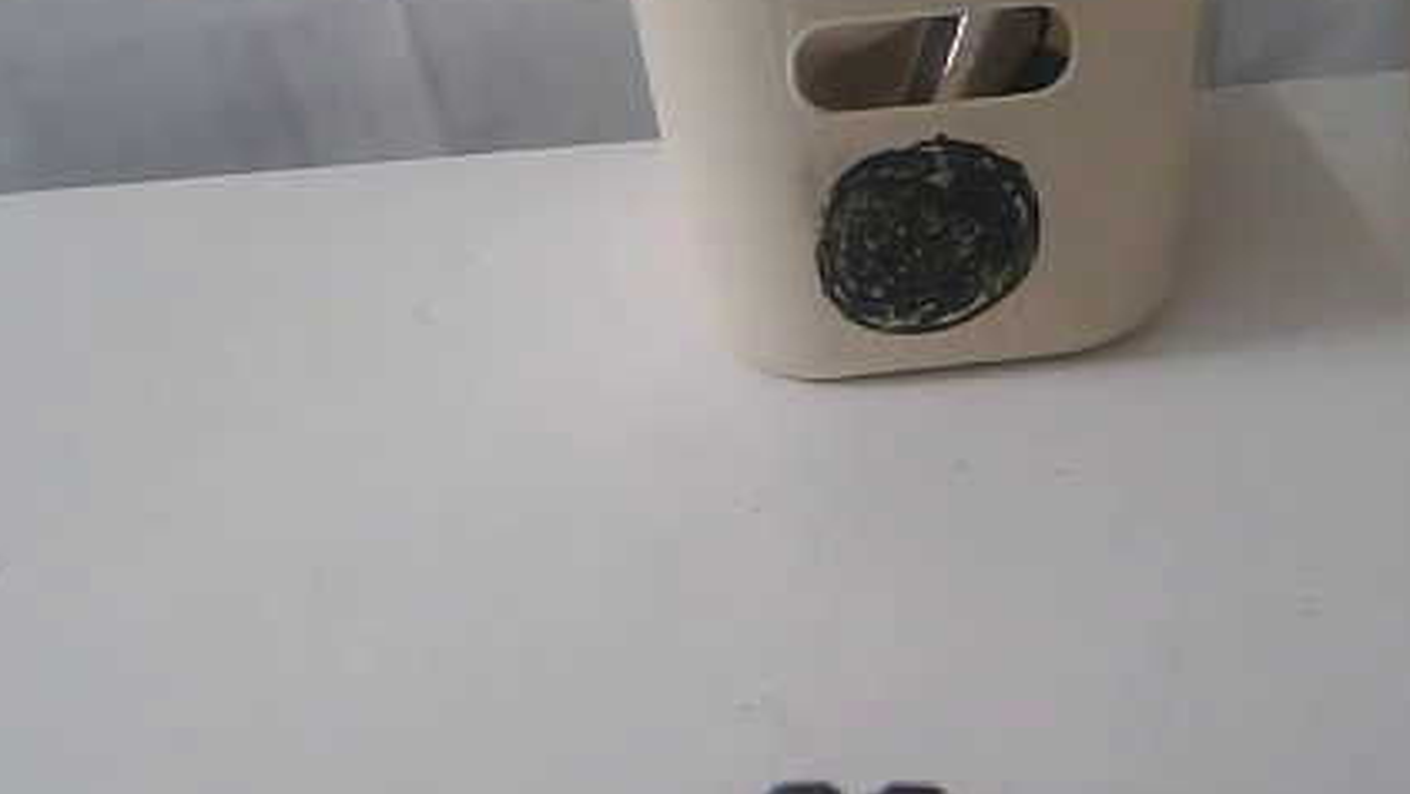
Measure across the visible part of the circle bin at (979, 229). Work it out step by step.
Real span ≈ 15.7 cm
Edges: (652, 85), (1195, 28)
Span in the image = √((1195 - 652)² + (85 - 28)²) = 546 px
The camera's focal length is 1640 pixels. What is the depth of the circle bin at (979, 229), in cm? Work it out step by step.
Depth = focal length × real span / span in the image = 1640 × 15.7 / 546 = 47.2 cm
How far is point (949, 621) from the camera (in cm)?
41.9
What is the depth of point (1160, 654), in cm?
40.2
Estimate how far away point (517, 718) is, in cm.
40.3
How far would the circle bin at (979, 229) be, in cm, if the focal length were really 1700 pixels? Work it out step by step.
Depth = focal length × real span / span in the image = 1700 × 15.7 / 546 = 48.9 cm
